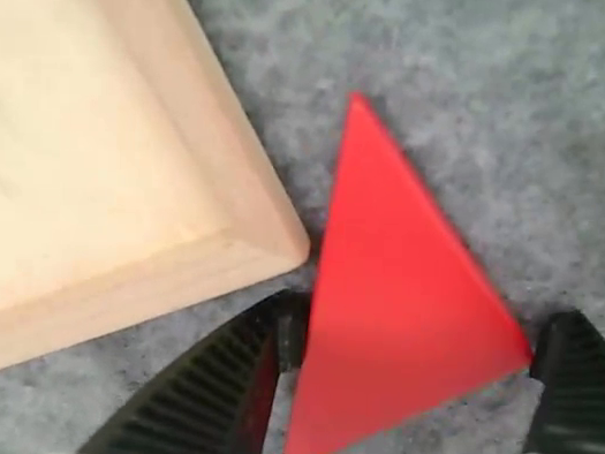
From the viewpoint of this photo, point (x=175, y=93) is 9.2 centimetres away.
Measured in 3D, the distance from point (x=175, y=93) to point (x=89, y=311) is 5.2 centimetres.
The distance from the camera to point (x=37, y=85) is 9.9 centimetres.
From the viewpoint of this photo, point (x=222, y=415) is 8.7 centimetres away.
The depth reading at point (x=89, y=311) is 11.4 centimetres.
